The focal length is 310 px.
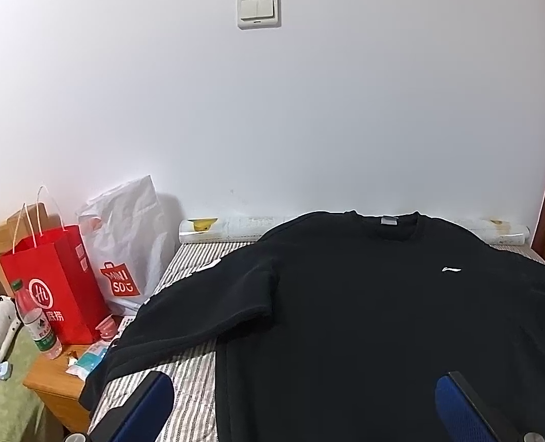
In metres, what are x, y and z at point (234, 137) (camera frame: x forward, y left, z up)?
(0.664, 0.084, 0.182)

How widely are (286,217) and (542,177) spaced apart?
0.703 meters

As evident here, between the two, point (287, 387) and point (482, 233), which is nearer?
point (287, 387)

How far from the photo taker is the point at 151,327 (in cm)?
41.6

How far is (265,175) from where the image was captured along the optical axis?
2.266ft

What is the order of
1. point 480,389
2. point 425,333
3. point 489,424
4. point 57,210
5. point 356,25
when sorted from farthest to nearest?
point 57,210
point 356,25
point 425,333
point 480,389
point 489,424

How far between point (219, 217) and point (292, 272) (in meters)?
0.248

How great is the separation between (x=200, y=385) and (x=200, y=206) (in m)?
0.457

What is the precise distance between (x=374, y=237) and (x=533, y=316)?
357mm

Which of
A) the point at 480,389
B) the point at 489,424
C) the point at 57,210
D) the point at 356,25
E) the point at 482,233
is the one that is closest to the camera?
the point at 489,424

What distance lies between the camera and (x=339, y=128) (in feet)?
2.100

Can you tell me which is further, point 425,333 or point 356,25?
point 356,25

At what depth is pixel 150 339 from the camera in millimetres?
394

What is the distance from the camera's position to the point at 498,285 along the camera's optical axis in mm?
457

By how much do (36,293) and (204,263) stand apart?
1.437ft

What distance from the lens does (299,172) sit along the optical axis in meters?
0.684

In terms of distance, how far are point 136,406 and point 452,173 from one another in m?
0.754

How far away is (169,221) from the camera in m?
0.733

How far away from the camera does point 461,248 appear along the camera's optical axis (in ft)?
1.912

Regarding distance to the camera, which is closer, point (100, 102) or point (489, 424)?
point (489, 424)

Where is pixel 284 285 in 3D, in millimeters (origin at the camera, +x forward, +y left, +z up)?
(498, -19, -104)

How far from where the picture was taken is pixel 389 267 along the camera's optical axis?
53.7 cm

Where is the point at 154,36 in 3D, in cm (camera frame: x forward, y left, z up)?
(58.0, 26.9, 42.5)
